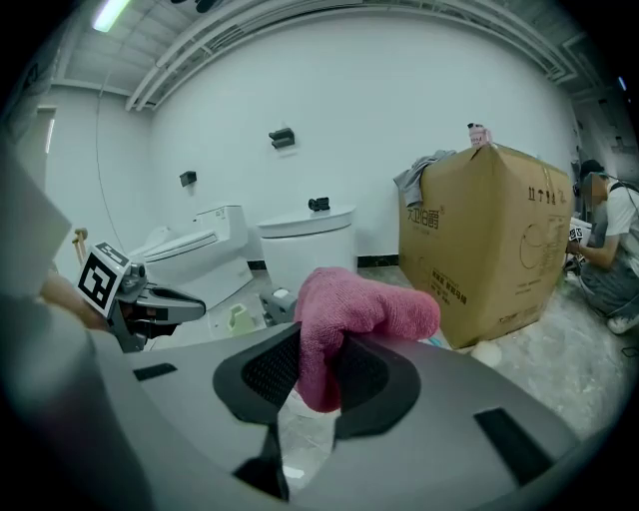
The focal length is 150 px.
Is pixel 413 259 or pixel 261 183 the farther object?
pixel 261 183

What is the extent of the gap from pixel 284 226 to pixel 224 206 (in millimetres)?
836

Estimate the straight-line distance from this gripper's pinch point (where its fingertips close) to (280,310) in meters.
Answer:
0.125

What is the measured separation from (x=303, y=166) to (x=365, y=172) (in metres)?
0.466

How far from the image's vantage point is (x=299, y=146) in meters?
0.996

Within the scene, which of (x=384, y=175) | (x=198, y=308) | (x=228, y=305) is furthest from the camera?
(x=384, y=175)

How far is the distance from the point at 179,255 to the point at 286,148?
1024 millimetres

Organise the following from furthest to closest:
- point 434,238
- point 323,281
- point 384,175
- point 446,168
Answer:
point 384,175
point 434,238
point 446,168
point 323,281

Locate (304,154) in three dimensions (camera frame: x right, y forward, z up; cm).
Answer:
(-11.8, 101.1, 74.2)

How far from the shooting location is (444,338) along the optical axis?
44.2 centimetres

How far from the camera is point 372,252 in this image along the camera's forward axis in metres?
1.156

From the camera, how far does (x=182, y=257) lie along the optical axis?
2.048ft

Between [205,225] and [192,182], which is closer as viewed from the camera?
[205,225]

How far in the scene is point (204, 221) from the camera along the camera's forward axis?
987 mm

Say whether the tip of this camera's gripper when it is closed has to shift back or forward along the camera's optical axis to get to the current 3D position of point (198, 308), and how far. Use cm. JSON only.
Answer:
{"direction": "forward", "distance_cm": 7.8}

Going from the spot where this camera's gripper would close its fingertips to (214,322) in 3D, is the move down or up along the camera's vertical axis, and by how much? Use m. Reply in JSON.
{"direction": "down", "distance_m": 0.331}

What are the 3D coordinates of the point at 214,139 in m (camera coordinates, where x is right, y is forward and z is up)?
(-1.007, 1.062, 1.089)

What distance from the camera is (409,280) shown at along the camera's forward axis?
88.2cm

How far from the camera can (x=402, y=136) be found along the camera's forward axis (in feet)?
2.752

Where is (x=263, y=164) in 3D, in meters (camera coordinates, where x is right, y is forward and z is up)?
(-0.459, 1.082, 0.724)

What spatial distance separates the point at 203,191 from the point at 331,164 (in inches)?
51.18

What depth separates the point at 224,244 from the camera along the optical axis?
895mm

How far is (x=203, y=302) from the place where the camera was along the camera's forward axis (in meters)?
0.201

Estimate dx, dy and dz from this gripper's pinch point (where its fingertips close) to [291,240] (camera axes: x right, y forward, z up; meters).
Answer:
(-0.071, 0.300, 0.089)

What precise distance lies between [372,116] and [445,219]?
939mm

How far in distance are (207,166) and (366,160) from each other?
1.468 m

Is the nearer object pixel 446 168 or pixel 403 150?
pixel 446 168
